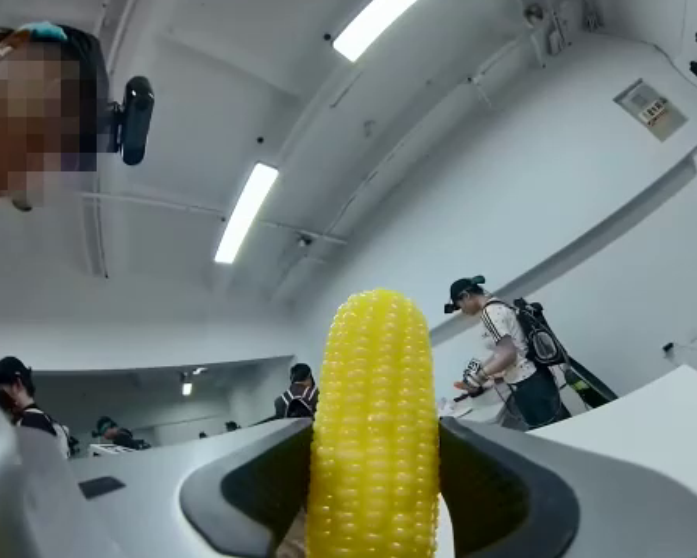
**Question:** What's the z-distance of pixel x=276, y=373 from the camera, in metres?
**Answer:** 4.44m

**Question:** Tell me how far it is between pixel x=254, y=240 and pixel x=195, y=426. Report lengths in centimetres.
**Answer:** 595cm

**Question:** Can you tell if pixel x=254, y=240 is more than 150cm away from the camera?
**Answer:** yes

